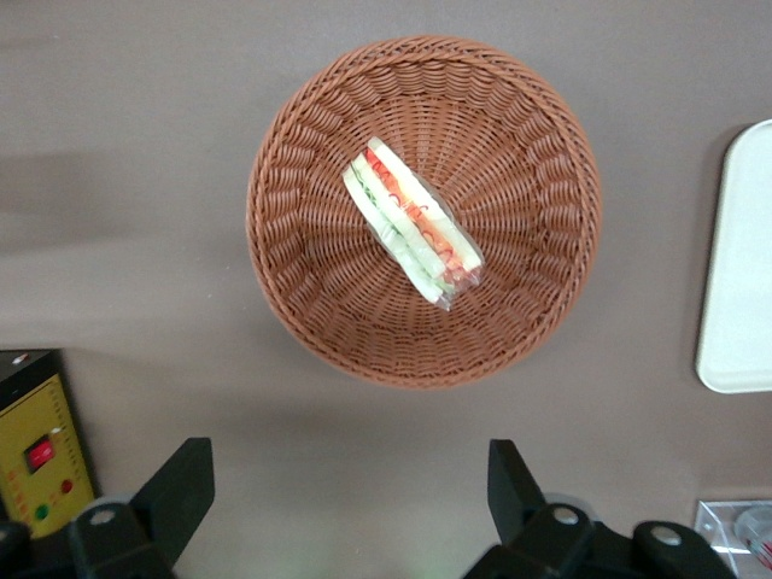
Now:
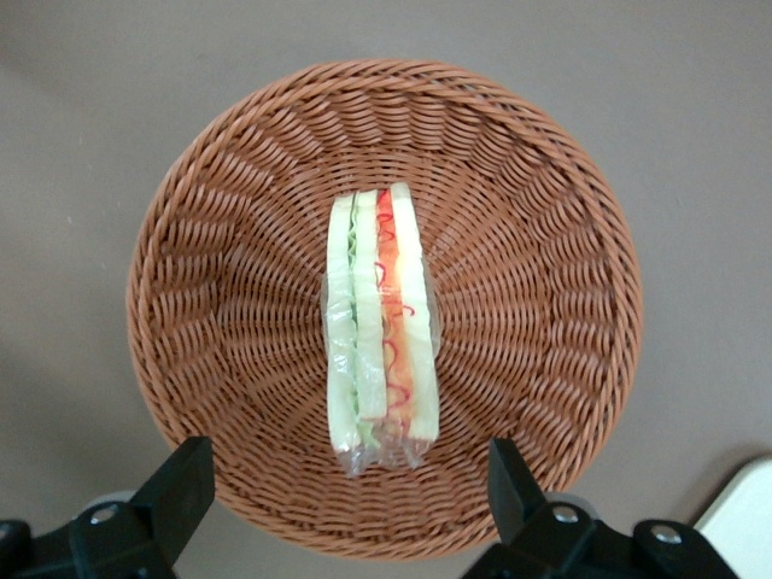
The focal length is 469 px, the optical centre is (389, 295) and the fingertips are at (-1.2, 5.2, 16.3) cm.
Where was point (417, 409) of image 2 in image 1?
[461, 254]
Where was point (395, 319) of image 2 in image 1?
[419, 217]
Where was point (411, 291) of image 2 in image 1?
[418, 196]
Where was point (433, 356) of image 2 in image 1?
[452, 222]
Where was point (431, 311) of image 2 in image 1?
[437, 199]
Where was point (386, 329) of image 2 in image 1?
[418, 226]
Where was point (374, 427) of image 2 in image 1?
[444, 278]
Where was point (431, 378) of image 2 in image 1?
[457, 233]
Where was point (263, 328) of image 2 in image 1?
[343, 258]
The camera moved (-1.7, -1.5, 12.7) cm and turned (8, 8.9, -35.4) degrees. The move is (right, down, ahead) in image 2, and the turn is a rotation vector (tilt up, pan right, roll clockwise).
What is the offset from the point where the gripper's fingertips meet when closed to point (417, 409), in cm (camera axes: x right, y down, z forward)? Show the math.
Same point in image 1: (461, 254)
Lens distortion: small
With the camera's turn undone = (461, 254) rotated by (-8, -8.9, 35.4) degrees = (383, 343)
Disparity in y = 343 - 409 = -66 px
Pixels from centre = 343 - 295 = 48 px
Depth = (focal length × move down - pixels from centre × move ahead) / disparity = (469 × (-1.5) - 48 × 12.7) / (-66) = (-703.5 - 609.6) / (-66) = -1313.1 / (-66) = 19.9 cm
Right of the camera = (x - centre x) × depth / focal length = (417 - 389) × 19.9 / 469 = 1.2 cm
Down from the camera = (y - centre y) × depth / focal length = (409 - 295) × 19.9 / 469 = 4.8 cm
Offset = (right, down, depth) - fingertips = (1.2, 4.8, 19.9) - (-1.2, 5.2, 16.3) = (2.4, -0.4, 3.6) cm
Would the fingertips close on that exact spot? no
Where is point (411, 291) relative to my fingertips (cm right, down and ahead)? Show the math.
Same point in image 1: (418, 196)
Lens distortion: small
With the camera's turn undone = (418, 196) rotated by (-8, -8.9, 35.4) degrees = (381, 272)
Disparity in x = 381 - 411 = -30 px
Pixels from centre = 381 - 389 = -8 px
Depth = (focal length × move right - pixels from centre × move ahead) / disparity = (469 × (-1.7) - (-8) × 12.7) / (-30) = (-797.3 - (-101.6)) / (-30) = -695.7 / (-30) = 23.2 cm
Right of the camera = (x - centre x) × depth / focal length = (411 - 389) × 23.2 / 469 = 1.1 cm
Down from the camera = (y - centre y) × depth / focal length = (291 - 295) × 23.2 / 469 = -0.2 cm
Offset = (right, down, depth) - fingertips = (1.1, -0.2, 23.2) - (-1.2, 5.2, 16.3) = (2.3, -5.4, 6.9) cm
Would the fingertips close on that exact spot? no
